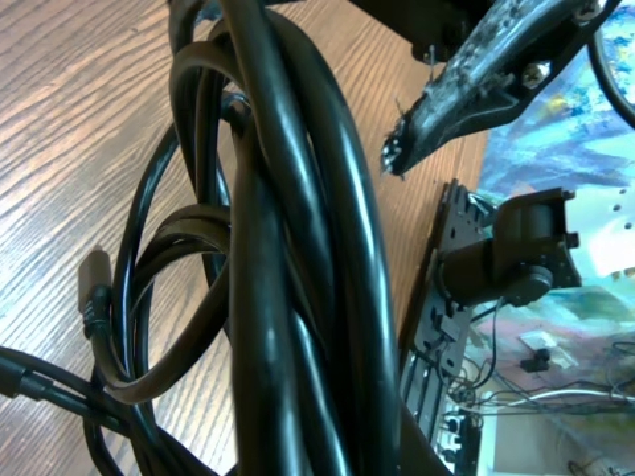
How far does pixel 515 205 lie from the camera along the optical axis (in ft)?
1.223

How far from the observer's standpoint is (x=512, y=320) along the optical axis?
146.1 centimetres

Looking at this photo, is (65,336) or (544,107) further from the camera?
(544,107)

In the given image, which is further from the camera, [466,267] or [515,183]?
[515,183]

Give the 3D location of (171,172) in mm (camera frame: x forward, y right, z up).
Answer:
(354, -116, 52)

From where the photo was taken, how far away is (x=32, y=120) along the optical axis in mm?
310

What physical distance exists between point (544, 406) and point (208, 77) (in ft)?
5.054

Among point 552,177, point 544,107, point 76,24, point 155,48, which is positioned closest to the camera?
point 76,24

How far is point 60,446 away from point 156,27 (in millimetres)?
336

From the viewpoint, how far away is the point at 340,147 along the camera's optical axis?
0.217 ft

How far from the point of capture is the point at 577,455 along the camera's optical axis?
1909mm

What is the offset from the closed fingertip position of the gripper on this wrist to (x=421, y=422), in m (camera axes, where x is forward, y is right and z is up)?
(0.295, 0.090, -0.137)

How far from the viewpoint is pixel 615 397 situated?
1.104 metres

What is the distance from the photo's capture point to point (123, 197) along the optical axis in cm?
32.7

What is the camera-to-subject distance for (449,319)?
435 millimetres

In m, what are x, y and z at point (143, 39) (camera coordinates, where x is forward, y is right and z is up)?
(0.380, -0.149, 0.171)

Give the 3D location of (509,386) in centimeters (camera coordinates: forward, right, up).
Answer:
(164.8, 76.6, -59.2)

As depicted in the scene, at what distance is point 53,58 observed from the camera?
13.08 inches

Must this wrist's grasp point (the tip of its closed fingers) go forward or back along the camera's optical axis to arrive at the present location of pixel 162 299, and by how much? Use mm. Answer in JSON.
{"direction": "forward", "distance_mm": 225}

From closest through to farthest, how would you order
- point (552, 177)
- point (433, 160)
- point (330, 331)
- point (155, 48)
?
point (330, 331), point (155, 48), point (433, 160), point (552, 177)

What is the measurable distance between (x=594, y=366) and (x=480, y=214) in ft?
4.136

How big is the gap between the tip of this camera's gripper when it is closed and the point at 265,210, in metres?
0.051

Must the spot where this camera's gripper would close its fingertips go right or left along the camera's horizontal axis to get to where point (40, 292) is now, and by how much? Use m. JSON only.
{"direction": "left", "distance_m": 0.179}

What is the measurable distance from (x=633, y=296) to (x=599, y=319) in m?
0.148

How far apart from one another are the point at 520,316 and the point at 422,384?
1184 mm

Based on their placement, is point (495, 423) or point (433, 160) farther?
point (495, 423)

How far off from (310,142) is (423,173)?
50.2 cm
